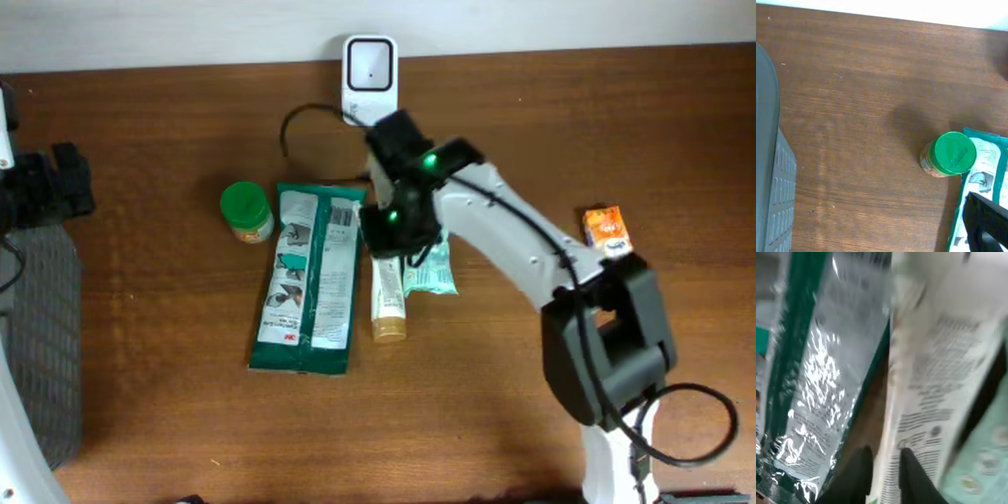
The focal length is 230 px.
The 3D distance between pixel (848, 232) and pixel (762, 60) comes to 330 millimeters.
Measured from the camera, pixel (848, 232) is 392 millimeters away.
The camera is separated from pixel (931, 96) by 491 millimeters.
